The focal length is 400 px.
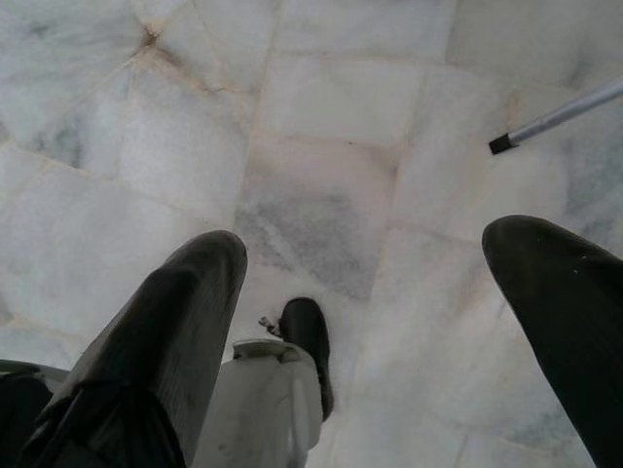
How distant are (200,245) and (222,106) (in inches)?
24.77

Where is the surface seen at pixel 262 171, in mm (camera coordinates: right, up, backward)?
(-81, 99, -659)

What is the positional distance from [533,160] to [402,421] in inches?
18.49

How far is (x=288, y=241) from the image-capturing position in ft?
2.137

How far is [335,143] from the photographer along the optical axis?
2.137 ft

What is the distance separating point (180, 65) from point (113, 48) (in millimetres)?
130

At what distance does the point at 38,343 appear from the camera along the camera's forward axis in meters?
0.683

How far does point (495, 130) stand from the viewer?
24.87 inches

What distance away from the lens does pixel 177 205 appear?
0.669 meters

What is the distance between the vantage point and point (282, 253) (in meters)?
0.651

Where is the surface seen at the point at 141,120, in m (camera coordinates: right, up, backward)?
(-0.293, 0.191, -0.680)

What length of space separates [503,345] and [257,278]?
411mm

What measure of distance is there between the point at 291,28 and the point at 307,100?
0.420ft

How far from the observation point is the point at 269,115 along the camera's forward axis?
26.04 inches

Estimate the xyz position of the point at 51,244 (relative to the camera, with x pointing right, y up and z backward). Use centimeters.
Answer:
(-45.6, -2.4, -68.9)

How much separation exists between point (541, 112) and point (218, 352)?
0.703m

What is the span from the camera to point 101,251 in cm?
67.9

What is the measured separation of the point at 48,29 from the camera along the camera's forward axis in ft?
2.327
